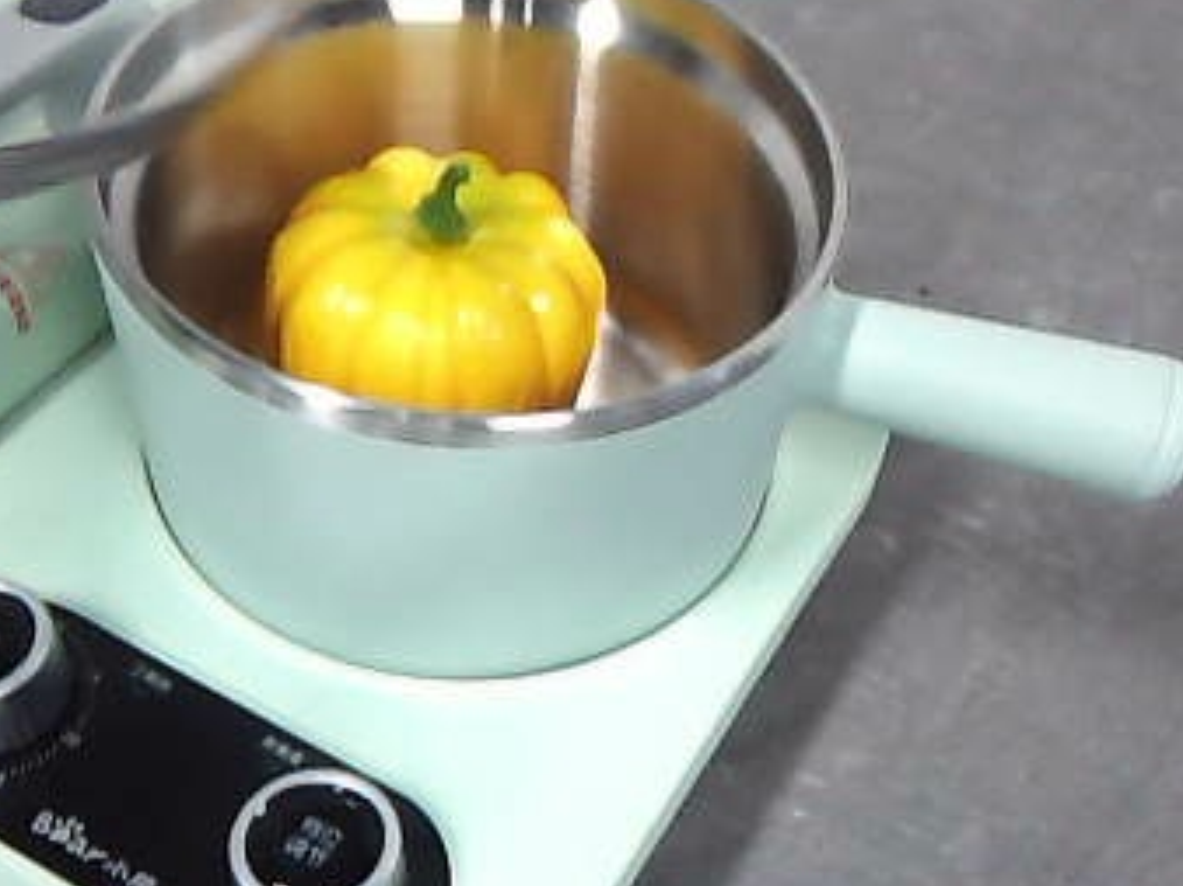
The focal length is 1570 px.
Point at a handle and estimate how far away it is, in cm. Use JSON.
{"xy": [1072, 407], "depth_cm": 33.1}
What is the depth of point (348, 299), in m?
0.353
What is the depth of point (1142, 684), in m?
0.439
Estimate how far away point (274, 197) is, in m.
0.380
